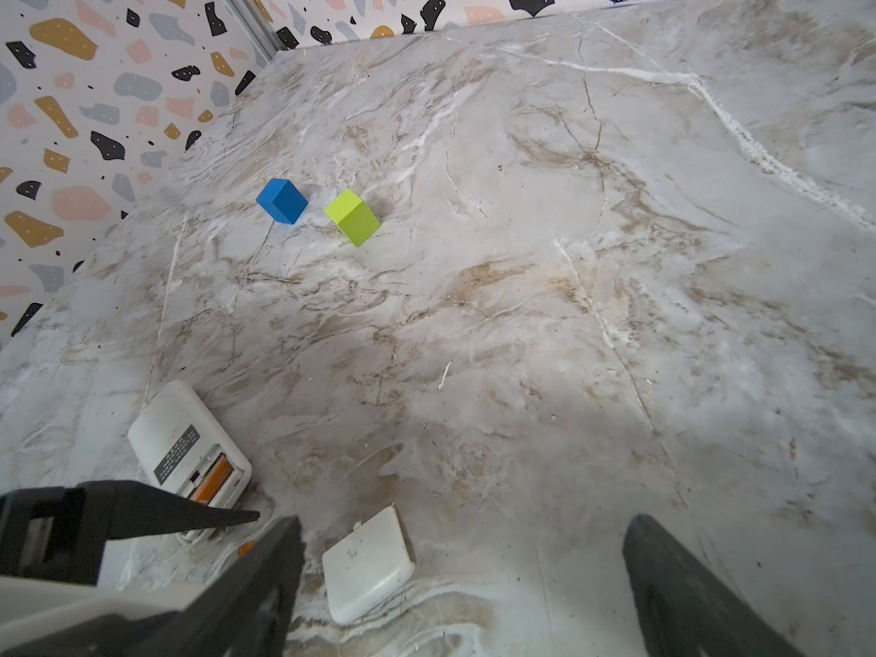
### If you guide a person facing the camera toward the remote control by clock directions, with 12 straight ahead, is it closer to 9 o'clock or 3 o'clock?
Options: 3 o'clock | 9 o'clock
3 o'clock

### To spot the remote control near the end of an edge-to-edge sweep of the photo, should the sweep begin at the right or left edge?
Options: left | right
right

